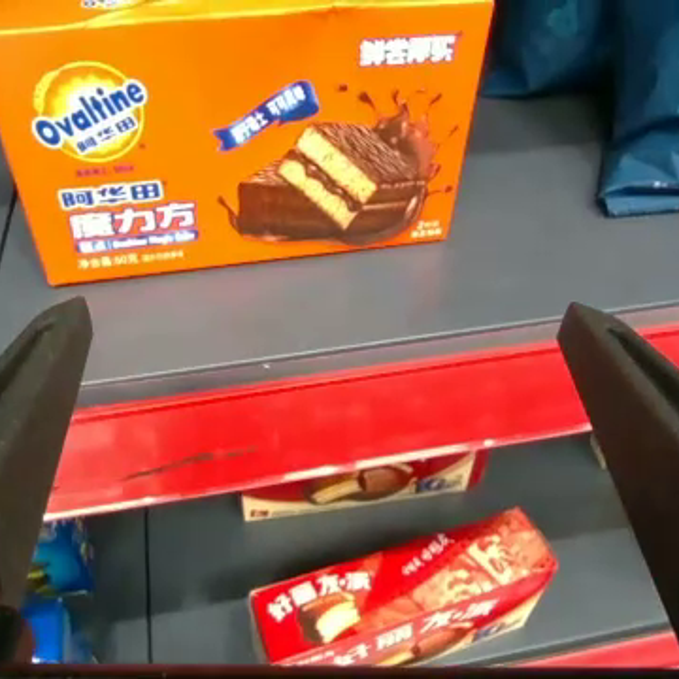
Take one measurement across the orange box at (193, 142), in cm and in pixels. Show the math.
Actual size ~ 17.4 cm
Endpoints: (4, 142), (464, 142)
Apparent size = 464 - 4 = 460 px
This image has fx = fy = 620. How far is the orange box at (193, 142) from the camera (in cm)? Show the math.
Depth = focal length * actual size / apparent size = 620 * 17.4 / 460 = 23.5 cm
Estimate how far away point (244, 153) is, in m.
0.235
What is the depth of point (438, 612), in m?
0.465
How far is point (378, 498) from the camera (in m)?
0.650
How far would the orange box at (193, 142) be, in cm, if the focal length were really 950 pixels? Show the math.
Depth = focal length * actual size / apparent size = 950 * 17.4 / 460 = 35.9 cm
